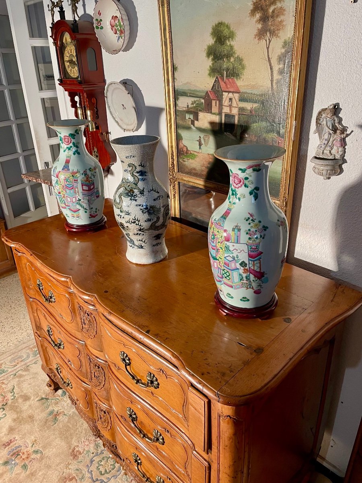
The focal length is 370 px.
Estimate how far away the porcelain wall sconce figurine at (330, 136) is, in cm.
111.6
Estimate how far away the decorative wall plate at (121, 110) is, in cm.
182.4
